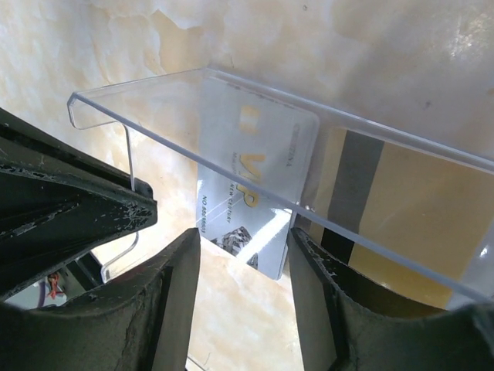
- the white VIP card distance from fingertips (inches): 2
